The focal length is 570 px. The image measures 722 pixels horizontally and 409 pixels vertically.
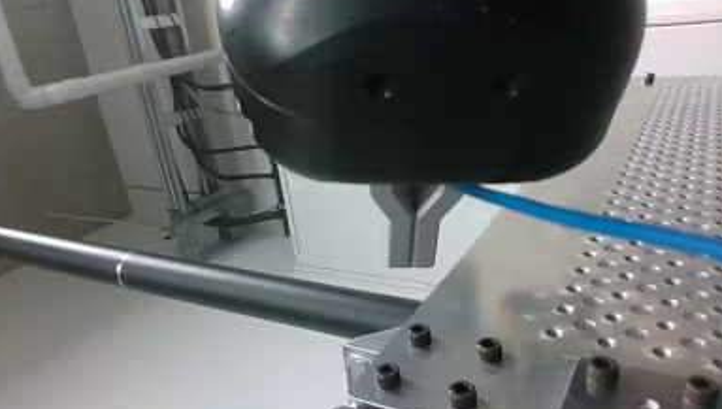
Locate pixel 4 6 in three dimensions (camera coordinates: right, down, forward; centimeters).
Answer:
(-128.1, -71.1, 210.5)

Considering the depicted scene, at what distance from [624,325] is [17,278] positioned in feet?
7.53

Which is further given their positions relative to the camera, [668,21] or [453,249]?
[453,249]

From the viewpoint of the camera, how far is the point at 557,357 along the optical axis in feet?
0.72

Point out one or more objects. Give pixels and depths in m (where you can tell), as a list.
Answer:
- bolted plate [489,359]: 0.221 m
- cable [623,229]

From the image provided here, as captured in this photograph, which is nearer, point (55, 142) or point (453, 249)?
point (453, 249)

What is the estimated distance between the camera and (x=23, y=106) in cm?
148.3

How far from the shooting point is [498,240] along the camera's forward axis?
12.91 inches

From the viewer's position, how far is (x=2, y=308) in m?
1.87

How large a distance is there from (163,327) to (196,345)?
0.17 meters

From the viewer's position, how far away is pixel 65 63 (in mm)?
2306

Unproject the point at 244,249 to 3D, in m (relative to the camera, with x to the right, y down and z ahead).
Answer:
(-0.422, 0.164, 2.067)

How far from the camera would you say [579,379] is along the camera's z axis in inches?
7.81

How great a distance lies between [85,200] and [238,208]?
0.73 meters

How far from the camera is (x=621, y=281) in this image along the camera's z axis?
0.884 feet

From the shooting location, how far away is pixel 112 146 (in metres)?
2.49

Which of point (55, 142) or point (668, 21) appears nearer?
point (668, 21)

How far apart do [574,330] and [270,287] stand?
7.67 inches
